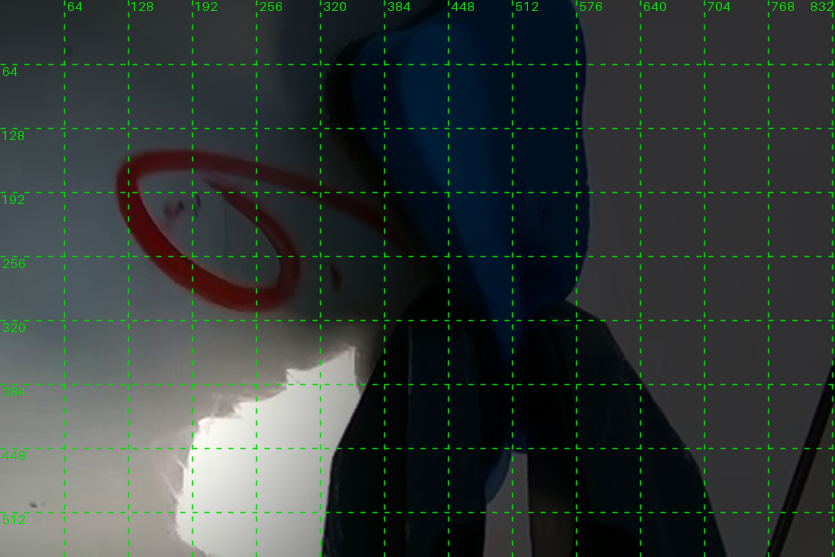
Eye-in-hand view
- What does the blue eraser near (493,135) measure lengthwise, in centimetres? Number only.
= 4.2
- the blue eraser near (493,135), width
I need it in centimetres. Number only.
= 3.0
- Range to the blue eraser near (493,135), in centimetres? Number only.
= 10.8
